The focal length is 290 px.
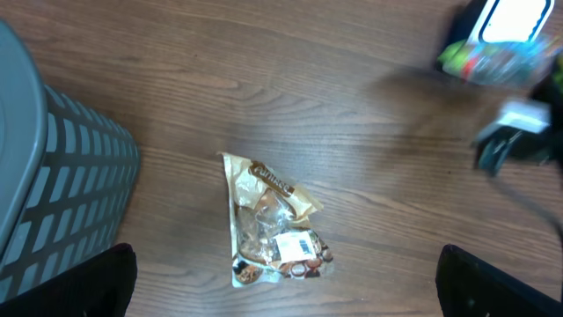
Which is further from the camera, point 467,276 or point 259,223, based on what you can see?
point 259,223

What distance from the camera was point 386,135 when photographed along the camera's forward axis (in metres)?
0.45

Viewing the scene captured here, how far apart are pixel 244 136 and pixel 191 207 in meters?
0.13

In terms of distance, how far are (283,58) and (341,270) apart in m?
0.34

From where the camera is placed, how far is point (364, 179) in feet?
1.45

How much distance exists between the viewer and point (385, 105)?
1.469 feet

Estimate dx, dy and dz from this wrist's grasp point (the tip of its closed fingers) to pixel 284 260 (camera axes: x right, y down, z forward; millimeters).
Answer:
(3, 113, 322)

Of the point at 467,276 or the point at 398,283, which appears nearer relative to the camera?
the point at 467,276

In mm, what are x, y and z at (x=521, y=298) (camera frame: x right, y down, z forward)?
(52, 30, 62)

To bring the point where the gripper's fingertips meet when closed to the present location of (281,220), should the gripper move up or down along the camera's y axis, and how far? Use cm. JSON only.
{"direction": "down", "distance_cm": 5.7}

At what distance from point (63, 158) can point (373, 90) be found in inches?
15.75

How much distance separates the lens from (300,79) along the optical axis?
43.5cm

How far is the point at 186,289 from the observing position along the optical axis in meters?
0.41

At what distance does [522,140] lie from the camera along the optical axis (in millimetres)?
253

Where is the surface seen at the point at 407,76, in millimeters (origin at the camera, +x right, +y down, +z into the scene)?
(198, -132, 452)

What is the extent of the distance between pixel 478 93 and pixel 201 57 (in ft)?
1.46

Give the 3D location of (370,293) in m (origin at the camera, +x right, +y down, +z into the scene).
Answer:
(0.136, 0.208, 0.440)

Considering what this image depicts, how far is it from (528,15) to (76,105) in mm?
549

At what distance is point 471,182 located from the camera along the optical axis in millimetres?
459

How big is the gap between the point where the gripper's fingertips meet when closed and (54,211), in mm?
206

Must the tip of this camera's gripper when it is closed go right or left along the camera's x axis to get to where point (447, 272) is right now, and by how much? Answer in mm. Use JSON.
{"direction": "right", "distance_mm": 50}

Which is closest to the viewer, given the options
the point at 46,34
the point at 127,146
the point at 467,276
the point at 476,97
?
the point at 467,276

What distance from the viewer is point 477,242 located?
45.9 cm

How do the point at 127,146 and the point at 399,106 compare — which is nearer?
the point at 127,146

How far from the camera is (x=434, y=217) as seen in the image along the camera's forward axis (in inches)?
17.81

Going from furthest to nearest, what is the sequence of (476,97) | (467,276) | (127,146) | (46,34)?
(476,97), (46,34), (127,146), (467,276)

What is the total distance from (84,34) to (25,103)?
33.7cm
